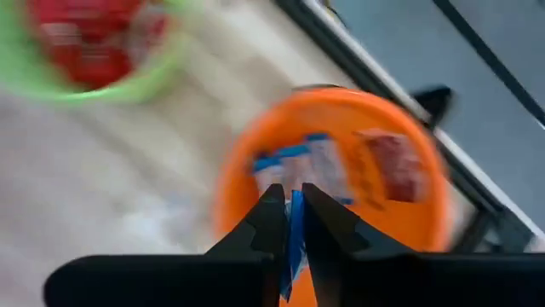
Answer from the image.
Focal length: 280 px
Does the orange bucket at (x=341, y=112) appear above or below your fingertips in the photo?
Above

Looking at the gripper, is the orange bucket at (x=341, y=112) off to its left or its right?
right

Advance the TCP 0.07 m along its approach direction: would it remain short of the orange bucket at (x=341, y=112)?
Yes

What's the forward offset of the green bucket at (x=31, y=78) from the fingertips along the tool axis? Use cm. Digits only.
10

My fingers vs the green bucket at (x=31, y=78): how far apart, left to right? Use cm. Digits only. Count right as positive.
-18

